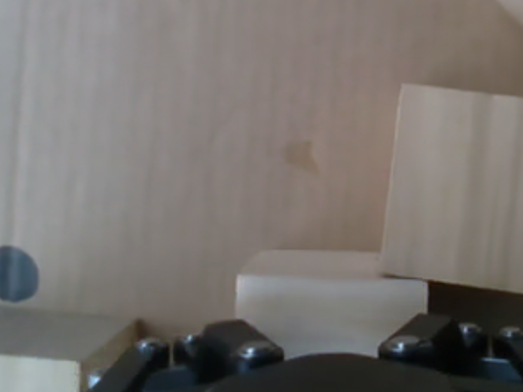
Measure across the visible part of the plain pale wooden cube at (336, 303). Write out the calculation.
True size ≈ 5.8 cm
Edges: (236, 303), (426, 303)
Size in pixels = 426 − 236 = 190 px
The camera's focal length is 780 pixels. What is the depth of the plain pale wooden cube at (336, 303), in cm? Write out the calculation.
Depth = focal length × true size / size in pixels = 780 × 5.8 / 190 = 23.8 cm
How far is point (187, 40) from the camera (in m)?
0.312
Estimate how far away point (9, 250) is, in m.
0.311
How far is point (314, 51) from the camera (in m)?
0.310
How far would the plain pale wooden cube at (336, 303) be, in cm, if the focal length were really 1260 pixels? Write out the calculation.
Depth = focal length × true size / size in pixels = 1260 × 5.8 / 190 = 38.5 cm
